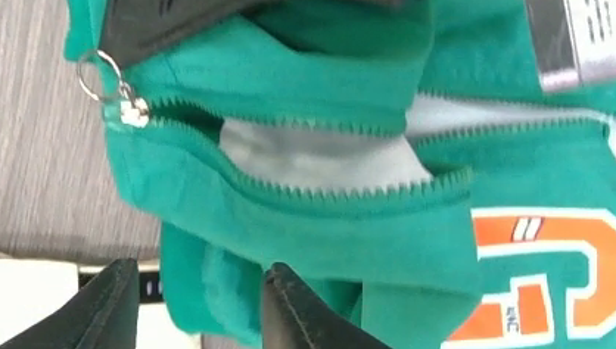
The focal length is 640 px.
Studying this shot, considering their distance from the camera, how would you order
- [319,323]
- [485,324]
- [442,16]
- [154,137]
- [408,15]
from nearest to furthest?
1. [319,323]
2. [408,15]
3. [154,137]
4. [442,16]
5. [485,324]

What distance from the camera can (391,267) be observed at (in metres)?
0.250

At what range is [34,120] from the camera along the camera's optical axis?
320 mm

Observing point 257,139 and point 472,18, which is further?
point 472,18

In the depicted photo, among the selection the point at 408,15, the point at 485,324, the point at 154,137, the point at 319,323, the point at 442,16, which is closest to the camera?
the point at 319,323

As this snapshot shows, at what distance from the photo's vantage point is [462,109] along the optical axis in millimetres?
322

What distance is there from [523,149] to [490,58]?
0.045m

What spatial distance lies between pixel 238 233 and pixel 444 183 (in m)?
0.079

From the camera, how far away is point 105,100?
0.247 metres

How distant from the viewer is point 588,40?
0.575ft

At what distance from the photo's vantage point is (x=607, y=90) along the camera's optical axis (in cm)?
32.8

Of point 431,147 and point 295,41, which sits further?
point 431,147

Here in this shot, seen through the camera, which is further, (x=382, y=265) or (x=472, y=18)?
(x=472, y=18)

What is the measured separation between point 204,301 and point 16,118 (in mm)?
138

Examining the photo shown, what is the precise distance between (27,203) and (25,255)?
0.031 metres

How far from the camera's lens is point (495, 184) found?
1.023ft

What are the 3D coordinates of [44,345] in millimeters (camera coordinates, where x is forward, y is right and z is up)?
(86, -38, -25)

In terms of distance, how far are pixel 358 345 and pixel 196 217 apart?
159mm

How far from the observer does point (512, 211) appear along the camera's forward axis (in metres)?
0.315

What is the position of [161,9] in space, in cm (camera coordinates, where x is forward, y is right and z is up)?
(22.2, -5.2, 5.8)

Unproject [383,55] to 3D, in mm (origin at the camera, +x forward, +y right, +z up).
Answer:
(225, 25, 41)

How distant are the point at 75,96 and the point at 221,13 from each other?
0.143 meters

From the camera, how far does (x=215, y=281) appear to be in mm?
300
